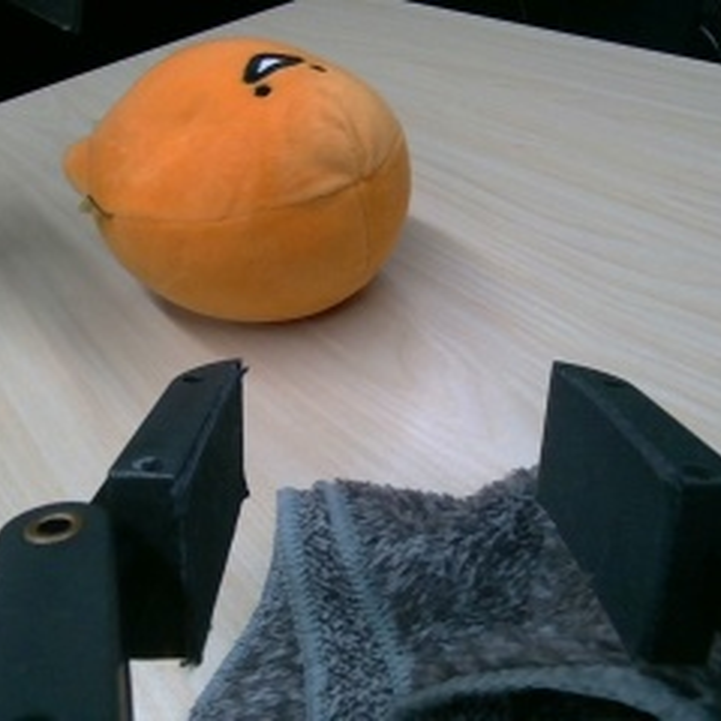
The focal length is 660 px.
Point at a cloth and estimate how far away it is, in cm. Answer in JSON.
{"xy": [431, 617], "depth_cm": 15.4}
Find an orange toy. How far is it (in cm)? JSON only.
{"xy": [238, 166], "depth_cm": 22.6}
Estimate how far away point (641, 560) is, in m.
0.076
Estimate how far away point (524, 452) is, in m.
0.229
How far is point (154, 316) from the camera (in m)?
0.310
